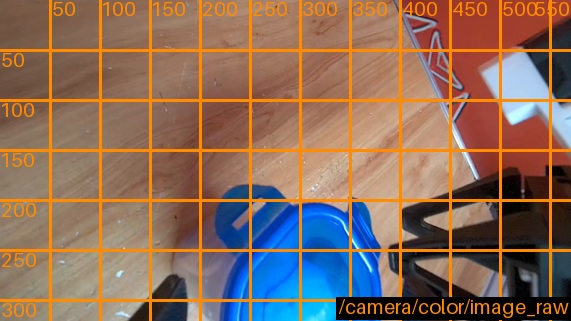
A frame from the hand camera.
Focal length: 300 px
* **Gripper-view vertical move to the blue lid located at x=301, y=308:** down
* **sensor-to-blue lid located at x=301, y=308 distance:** 14.7 cm
